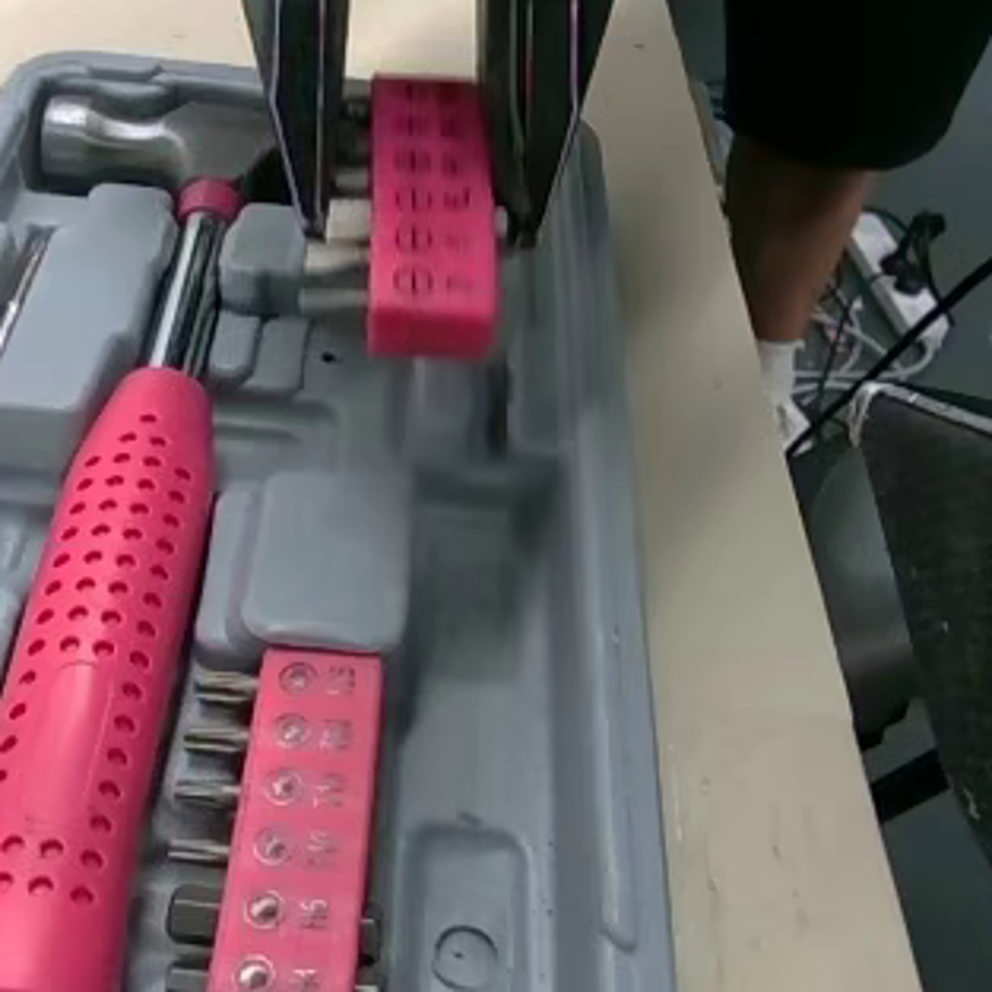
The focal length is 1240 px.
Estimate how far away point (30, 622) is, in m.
0.169
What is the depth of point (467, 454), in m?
0.199
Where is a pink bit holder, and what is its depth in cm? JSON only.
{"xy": [305, 828], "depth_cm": 14.9}
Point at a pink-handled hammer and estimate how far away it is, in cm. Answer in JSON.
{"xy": [83, 714], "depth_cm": 15.7}
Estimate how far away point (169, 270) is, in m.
0.222
